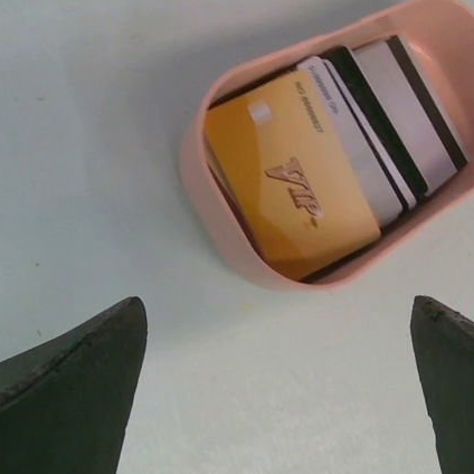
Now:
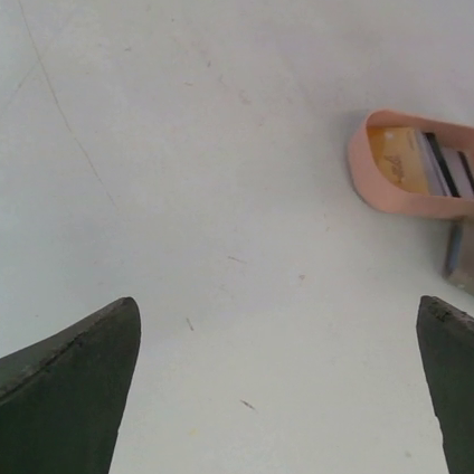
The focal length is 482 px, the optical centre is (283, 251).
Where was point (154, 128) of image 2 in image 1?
out of view
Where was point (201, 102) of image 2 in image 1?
out of view
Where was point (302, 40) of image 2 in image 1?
out of view
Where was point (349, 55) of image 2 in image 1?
out of view
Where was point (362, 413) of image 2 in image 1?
hidden
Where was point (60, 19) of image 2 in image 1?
out of view
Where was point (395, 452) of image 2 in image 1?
out of view
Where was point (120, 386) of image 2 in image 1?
on the gripper
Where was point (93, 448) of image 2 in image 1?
on the gripper
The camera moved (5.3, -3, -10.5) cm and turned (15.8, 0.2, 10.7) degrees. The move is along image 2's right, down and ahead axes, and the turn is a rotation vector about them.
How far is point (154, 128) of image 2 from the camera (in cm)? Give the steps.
In image 1: out of view, so can't triangulate
Estimated depth ≈ 41.6 cm
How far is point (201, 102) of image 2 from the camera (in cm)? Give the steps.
In image 1: out of view, so can't triangulate
Estimated depth ≈ 45.0 cm
